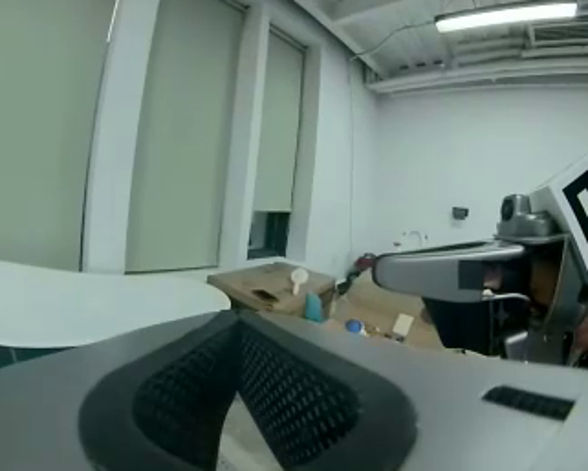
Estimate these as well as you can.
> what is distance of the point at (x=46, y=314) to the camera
approx. 963 millimeters
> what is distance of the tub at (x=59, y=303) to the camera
approx. 1012 millimeters
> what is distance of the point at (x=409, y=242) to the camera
approx. 3290 millimeters
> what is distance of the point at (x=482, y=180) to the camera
approx. 2970 millimeters
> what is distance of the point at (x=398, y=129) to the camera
approx. 3370 millimeters
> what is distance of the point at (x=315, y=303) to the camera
approx. 1530 millimeters
